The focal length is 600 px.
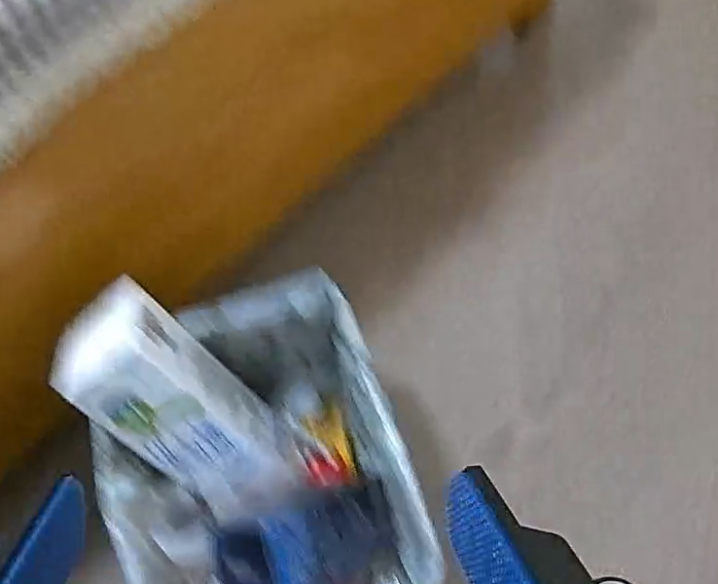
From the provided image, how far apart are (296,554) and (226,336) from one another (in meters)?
0.182

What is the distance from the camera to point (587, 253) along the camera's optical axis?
0.683m

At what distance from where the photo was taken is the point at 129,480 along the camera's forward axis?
1.396 feet

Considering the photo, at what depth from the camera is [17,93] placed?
0.316 meters

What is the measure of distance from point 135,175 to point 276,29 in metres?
0.171

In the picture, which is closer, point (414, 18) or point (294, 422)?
point (294, 422)

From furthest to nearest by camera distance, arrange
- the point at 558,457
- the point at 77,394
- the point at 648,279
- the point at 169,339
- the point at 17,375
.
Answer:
the point at 648,279, the point at 558,457, the point at 17,375, the point at 169,339, the point at 77,394

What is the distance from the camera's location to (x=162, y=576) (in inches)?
15.56

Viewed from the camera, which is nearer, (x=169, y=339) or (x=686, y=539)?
(x=169, y=339)

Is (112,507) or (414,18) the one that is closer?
(112,507)

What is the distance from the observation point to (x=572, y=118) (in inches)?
30.77

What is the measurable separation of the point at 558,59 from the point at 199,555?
0.823 metres

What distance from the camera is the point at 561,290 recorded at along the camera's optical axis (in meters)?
0.664

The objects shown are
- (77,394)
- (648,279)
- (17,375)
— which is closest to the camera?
(77,394)

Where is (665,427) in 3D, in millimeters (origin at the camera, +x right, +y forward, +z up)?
(339, 579, -140)

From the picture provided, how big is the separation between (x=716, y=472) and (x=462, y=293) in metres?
0.358

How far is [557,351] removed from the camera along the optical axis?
631 millimetres

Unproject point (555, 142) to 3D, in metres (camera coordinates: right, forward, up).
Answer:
(0.268, 0.763, 0.201)

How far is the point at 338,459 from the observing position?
0.511 metres

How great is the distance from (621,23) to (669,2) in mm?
156

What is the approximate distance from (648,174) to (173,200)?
602 mm

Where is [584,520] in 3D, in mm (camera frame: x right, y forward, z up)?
(235, 547, -225)

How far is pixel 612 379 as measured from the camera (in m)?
0.611
